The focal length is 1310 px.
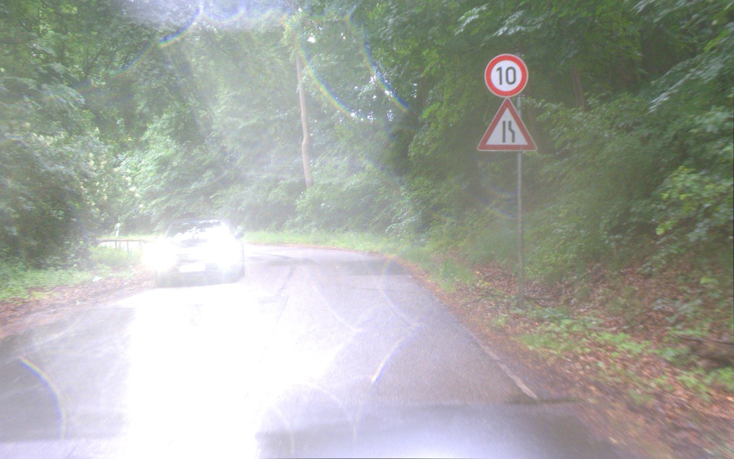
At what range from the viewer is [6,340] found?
51.6 ft

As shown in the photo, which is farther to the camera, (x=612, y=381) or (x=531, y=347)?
(x=531, y=347)

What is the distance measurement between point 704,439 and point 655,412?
33.1 inches

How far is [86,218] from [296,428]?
34.0 meters

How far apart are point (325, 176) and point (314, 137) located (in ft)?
10.9

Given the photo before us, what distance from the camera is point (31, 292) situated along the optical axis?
24419mm

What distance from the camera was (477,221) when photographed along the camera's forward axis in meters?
45.9

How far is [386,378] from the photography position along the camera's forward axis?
11676 millimetres

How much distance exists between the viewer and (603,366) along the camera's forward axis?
12.2 m

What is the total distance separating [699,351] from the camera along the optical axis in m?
12.8

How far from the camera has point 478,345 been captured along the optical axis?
47.8ft

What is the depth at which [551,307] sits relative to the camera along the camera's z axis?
61.5 feet

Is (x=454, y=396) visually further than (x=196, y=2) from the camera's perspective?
No

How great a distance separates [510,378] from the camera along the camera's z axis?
1168 cm

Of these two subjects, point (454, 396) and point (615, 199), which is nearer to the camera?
point (454, 396)

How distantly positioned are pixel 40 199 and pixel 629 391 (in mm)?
22843

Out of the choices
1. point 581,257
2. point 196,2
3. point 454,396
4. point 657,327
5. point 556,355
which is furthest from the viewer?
point 196,2

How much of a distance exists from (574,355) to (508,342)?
1.92 m

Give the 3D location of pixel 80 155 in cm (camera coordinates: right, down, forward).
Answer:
(-709, -171, 3270)

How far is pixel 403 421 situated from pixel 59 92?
98.4ft

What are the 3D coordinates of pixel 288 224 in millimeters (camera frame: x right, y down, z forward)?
(-4307, -36, 74424)

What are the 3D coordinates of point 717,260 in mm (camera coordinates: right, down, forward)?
(4631, 465, 17182)

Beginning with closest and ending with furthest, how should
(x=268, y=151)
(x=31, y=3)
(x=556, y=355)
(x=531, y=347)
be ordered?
1. (x=556, y=355)
2. (x=531, y=347)
3. (x=31, y=3)
4. (x=268, y=151)
